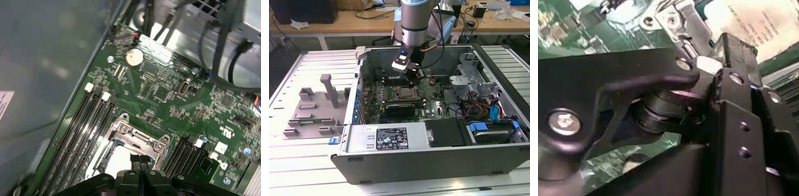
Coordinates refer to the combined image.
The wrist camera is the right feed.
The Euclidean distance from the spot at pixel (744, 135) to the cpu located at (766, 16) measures 10.1 cm.
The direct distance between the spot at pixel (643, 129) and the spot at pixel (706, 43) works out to 8.6 cm.
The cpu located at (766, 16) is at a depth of 17.2 cm.
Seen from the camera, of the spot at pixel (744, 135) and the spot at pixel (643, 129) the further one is the spot at pixel (643, 129).
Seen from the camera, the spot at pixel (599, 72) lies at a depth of 9.3 cm.
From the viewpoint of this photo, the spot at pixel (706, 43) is 18.4 cm away.
